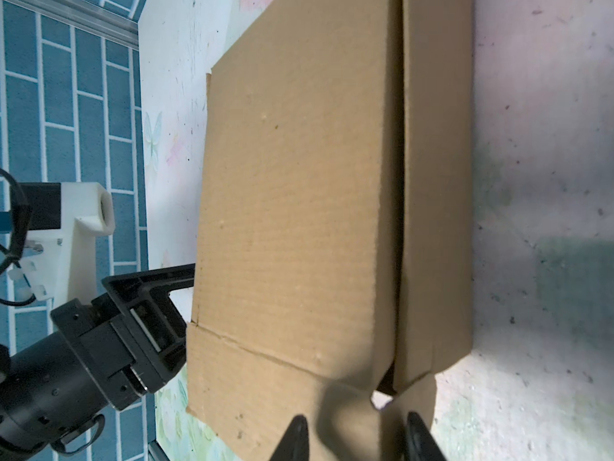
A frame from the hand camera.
[INFO] farther one between pixel (375, 173) and pixel (205, 2): Pixel (205, 2)
[INFO] depth reading for pixel (93, 27): 0.623 meters
[INFO] closer to camera (pixel (480, 116) vs pixel (369, 207)): Pixel (369, 207)
[INFO] measured depth of pixel (531, 309): 0.105 meters
[INFO] straight-line distance pixel (93, 27) to pixel (205, 2): 0.370 meters
[INFO] pixel (361, 200) depth: 0.090 meters
